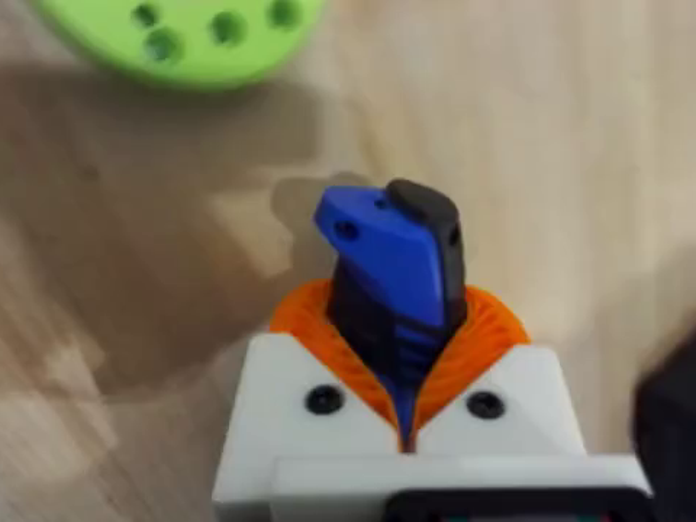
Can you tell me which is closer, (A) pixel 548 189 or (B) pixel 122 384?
(B) pixel 122 384

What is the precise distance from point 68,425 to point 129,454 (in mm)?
24

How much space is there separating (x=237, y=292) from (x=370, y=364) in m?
0.062

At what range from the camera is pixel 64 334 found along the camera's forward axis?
0.568 feet

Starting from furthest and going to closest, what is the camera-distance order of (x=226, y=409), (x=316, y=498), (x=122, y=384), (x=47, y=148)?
(x=226, y=409), (x=122, y=384), (x=47, y=148), (x=316, y=498)

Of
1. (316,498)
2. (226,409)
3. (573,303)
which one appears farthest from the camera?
(573,303)

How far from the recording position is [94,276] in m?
0.173

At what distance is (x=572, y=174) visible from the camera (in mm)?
284

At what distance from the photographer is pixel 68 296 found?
17.1 cm

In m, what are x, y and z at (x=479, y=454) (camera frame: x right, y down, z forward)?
(0.027, 0.040, 0.107)

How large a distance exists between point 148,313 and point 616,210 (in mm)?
272

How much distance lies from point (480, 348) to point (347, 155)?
97 millimetres

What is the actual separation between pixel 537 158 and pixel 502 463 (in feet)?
0.651

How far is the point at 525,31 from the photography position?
0.240 meters

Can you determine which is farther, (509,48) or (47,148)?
(509,48)

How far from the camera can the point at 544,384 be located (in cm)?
12.9

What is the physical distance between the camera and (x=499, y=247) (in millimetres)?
268

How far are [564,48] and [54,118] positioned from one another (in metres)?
0.226

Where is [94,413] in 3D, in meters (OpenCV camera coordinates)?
(-0.084, 0.051, 0.185)

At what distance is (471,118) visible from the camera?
0.236 metres

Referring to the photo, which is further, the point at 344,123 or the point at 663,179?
the point at 663,179

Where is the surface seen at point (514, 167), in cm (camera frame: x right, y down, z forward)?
(8.3, -4.7, 25.8)

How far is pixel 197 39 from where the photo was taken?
0.495 ft
